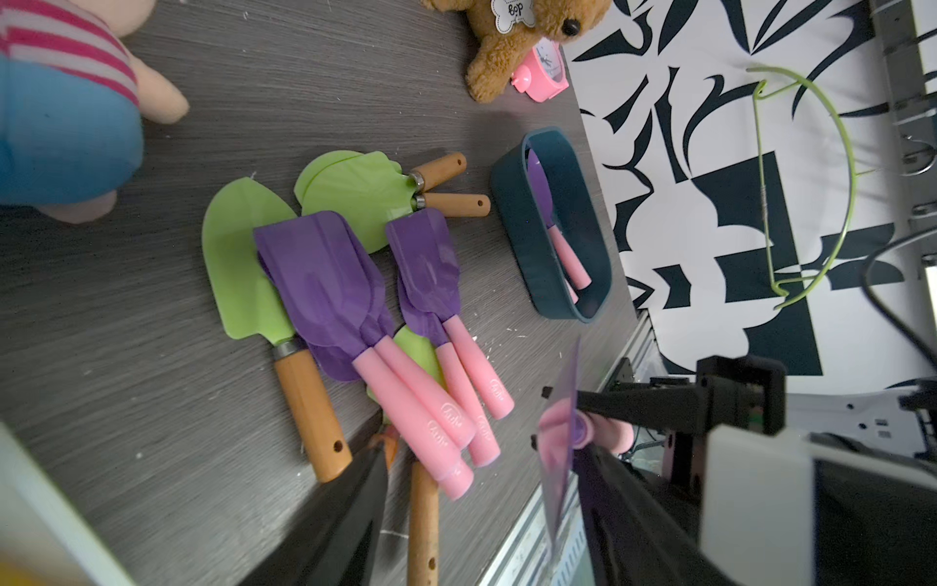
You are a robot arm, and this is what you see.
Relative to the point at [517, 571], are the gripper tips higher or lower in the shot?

Higher.

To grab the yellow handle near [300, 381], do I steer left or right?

Left.

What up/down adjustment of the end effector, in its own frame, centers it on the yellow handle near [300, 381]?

Down 5.8 cm.

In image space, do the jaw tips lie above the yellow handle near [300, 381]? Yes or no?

No.

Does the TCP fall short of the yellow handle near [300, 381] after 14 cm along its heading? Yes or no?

No.

